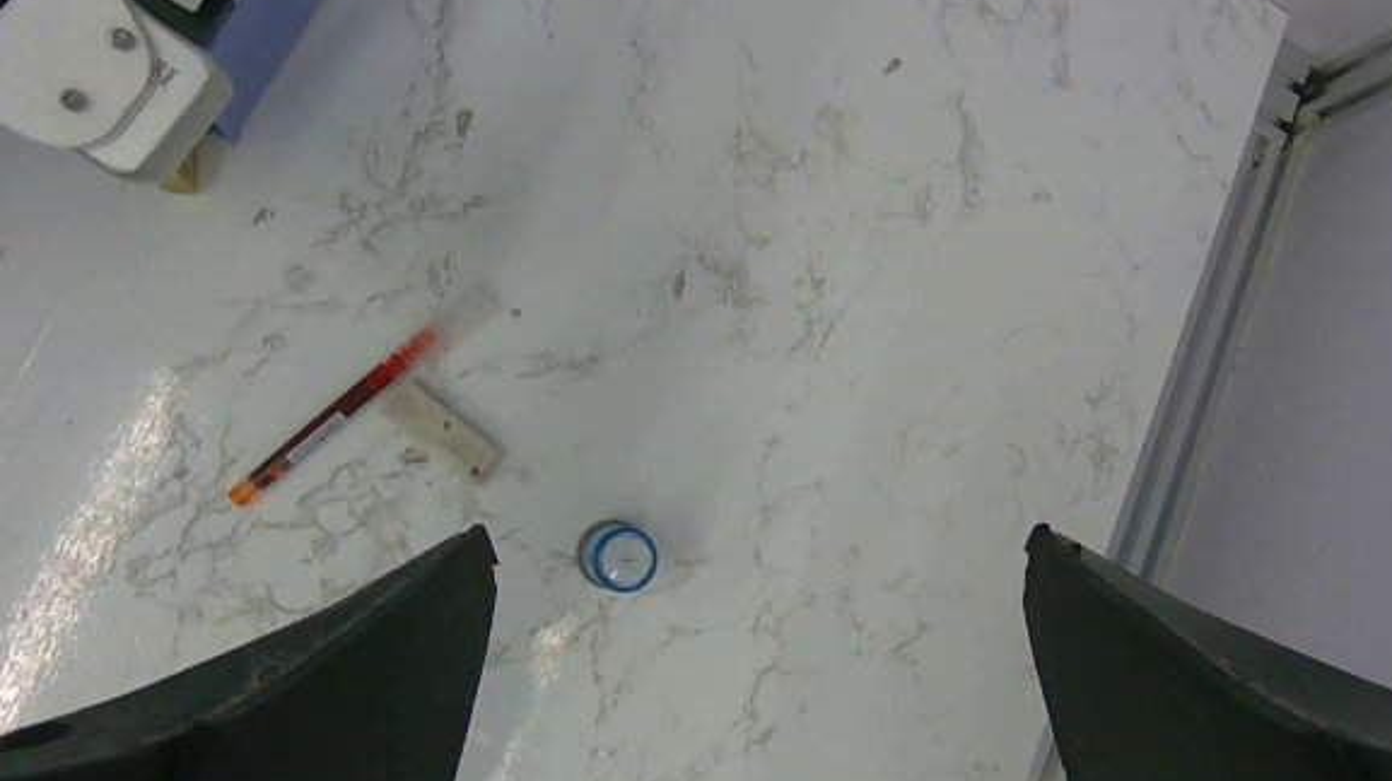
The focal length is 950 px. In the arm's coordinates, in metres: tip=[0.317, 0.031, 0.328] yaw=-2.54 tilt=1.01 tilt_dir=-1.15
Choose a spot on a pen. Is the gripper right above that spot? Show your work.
Pen: pixel (411, 353)
Spot straight below the gripper: (596, 551)
Offset right in the image ≈ -0.080 m
Offset up in the image ≈ 0.092 m
Image right, in the arm's axes = (cos(yaw), sin(yaw)) = (cos(-2.54), sin(-2.54)) = (-0.824, -0.566)
Image up, in the arm's axes = (-sin(yaw), cos(yaw)) = (0.566, -0.824)
Move = offset right · image right + offset up · image up = -0.080 · (-0.824, -0.566) + 0.092 · (0.566, -0.824) = (0.118, -0.031) m
Target = tip + move = (0.317, 0.031) + (0.118, -0.031) = (0.435, 0.000) m
Length of the move = √(0.118² + (-0.031)²) = 0.122 m
Lined up (within 0.02 m)? 0.122 ≥ 0.02, so no
